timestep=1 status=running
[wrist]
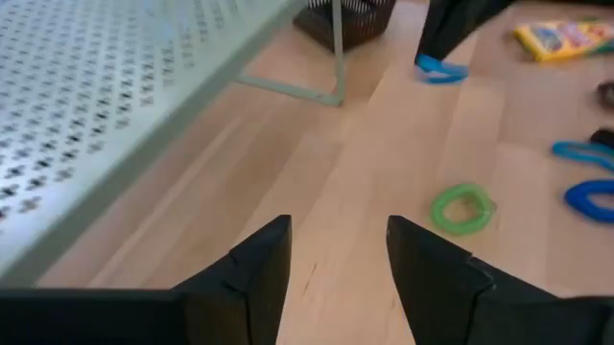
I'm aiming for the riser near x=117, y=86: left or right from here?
left
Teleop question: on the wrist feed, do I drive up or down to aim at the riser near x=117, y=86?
up
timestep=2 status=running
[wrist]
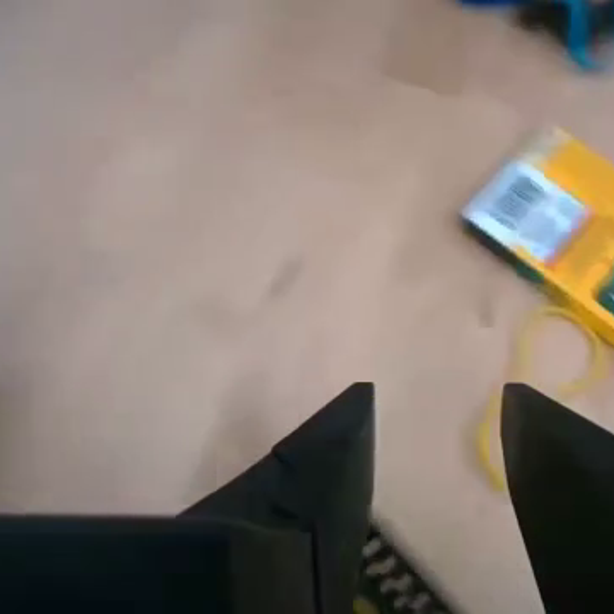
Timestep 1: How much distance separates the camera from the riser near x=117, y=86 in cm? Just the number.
16.4
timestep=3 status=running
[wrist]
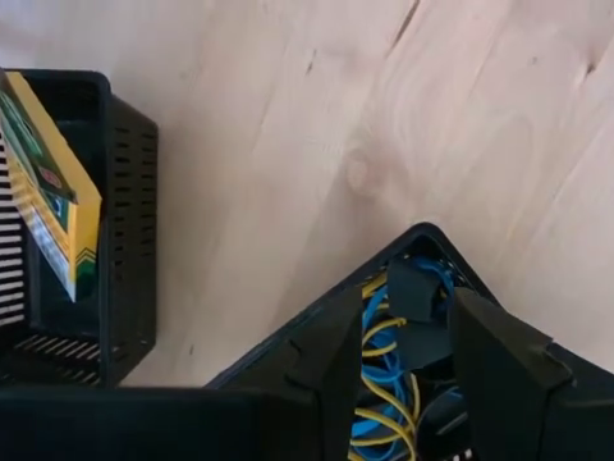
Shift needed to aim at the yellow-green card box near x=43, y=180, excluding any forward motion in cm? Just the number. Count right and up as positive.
(-13.6, +2.0)
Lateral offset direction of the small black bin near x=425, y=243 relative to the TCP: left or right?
right
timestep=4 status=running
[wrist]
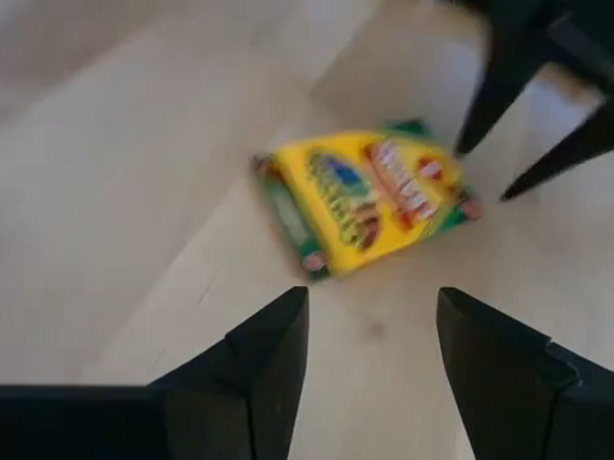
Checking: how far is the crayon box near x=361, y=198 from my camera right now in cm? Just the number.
20.1
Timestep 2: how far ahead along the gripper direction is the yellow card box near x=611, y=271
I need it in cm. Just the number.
13.8
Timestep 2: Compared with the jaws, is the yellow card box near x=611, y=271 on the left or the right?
right
